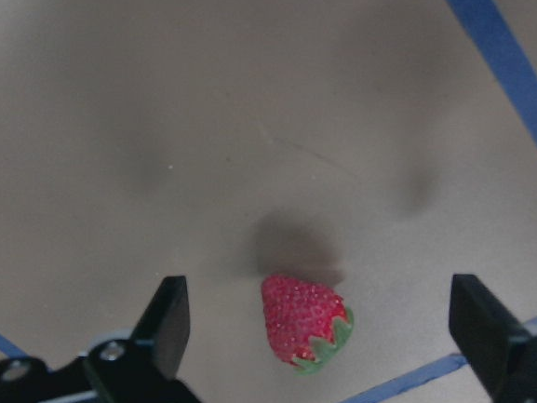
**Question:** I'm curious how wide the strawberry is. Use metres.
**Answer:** 0.03 metres.

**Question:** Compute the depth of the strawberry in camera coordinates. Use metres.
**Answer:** 0.15 metres.

